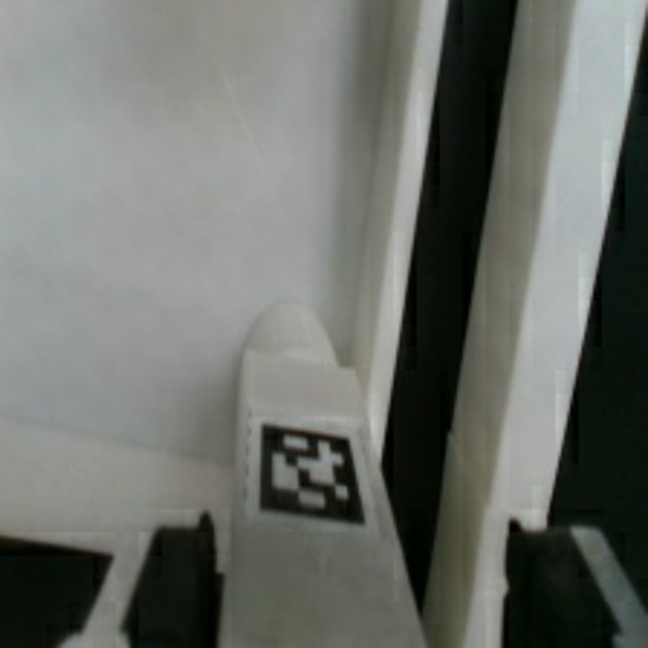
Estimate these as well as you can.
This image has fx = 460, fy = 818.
Question: How far is the spot at pixel (284, 134) from where the picture was taken (millimeters)?
Answer: 138

Question: Give the depth of the spot at pixel (195, 180) relative to the camera. In millimeters, please.
Answer: 137

Question: Estimate how far from the lens the spot at pixel (15, 423) is. In millimeters, please.
Answer: 143

Question: Give an estimate of the distance between the spot at pixel (15, 423) and the spot at pixel (195, 180). In millimeters, please.
Answer: 71

Question: The spot at pixel (363, 163) from the spot at pixel (354, 279), distance (millimeters)?
Answer: 21

